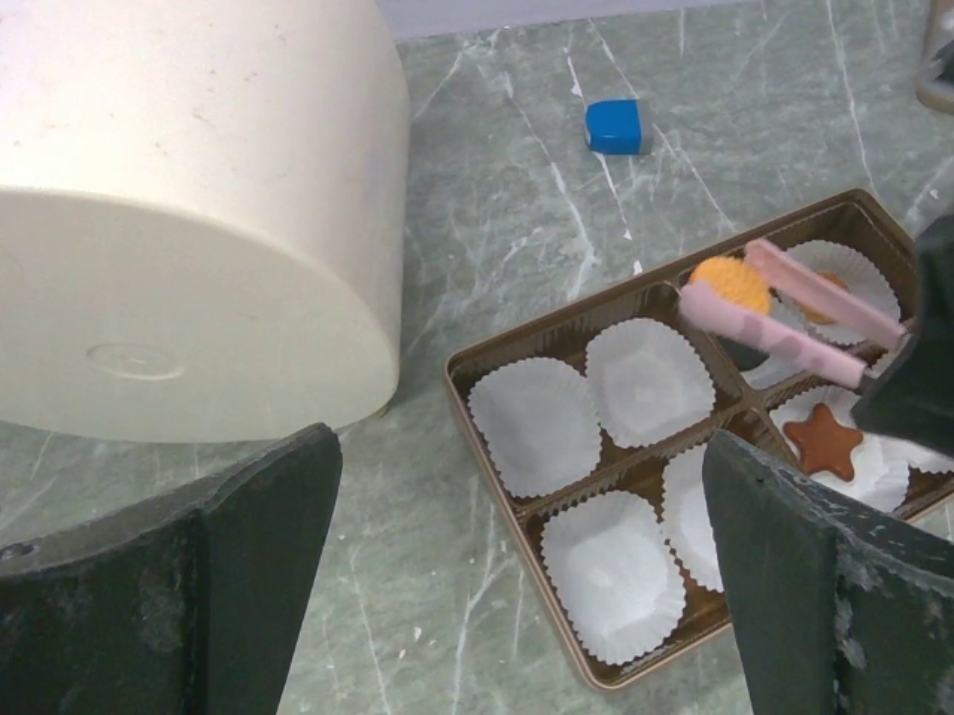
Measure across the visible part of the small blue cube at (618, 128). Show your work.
Real size ≈ 4.5 cm
Edge pixels: (618, 99), (618, 154)
Apparent size = 154 - 99 = 55 px
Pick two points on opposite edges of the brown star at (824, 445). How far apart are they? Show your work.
Real size ≈ 4.5 cm
Edge pixels: (794, 422), (853, 468)
Apparent size = sqrt((853 - 794)^2 + (468 - 422)^2) = 75 px
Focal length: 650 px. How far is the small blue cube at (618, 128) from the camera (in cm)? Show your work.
Depth = focal length * real size / apparent size = 650 * 4.5 / 55 = 53.2 cm
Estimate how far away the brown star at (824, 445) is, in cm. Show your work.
Depth = focal length * real size / apparent size = 650 * 4.5 / 75 = 39.0 cm
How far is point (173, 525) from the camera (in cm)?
8.6
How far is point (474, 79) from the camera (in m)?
0.55
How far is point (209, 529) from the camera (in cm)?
9.1
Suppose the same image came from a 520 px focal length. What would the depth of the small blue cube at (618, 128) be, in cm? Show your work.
Depth = focal length * real size / apparent size = 520 * 4.5 / 55 = 42.5 cm
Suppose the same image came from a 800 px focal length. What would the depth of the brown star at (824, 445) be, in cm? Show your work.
Depth = focal length * real size / apparent size = 800 * 4.5 / 75 = 48.0 cm
